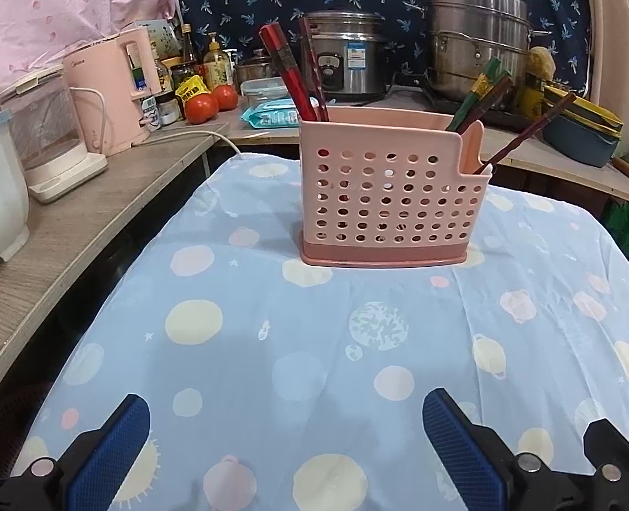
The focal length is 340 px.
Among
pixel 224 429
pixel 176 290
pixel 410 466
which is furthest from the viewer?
pixel 176 290

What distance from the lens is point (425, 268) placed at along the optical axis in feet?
1.106

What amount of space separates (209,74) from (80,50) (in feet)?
1.723

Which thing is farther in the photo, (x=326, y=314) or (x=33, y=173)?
(x=33, y=173)

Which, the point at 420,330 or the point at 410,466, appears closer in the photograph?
the point at 410,466

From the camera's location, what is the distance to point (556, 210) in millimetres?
462

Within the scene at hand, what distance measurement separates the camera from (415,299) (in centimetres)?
30.2

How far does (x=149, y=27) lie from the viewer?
844 mm

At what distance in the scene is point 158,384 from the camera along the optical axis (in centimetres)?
23.0

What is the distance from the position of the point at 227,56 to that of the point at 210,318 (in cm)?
96.7

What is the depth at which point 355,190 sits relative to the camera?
29.4cm

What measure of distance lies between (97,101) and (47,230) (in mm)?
295

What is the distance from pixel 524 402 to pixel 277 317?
221mm

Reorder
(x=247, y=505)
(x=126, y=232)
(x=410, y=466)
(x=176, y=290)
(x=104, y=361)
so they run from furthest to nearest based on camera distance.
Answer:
(x=126, y=232) > (x=176, y=290) > (x=104, y=361) > (x=410, y=466) > (x=247, y=505)

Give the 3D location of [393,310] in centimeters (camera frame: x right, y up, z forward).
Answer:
(7.0, -4.7, 29.2)

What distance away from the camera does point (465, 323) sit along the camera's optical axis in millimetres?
278

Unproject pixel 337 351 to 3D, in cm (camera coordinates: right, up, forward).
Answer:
(1.9, -7.4, 25.8)

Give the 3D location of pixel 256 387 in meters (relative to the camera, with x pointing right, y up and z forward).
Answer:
(-0.042, -0.096, 0.232)

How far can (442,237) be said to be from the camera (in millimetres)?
332

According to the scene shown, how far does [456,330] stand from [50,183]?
0.604 m

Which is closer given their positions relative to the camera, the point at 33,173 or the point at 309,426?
the point at 309,426

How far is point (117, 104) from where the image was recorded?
530 mm

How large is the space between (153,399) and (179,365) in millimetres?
36
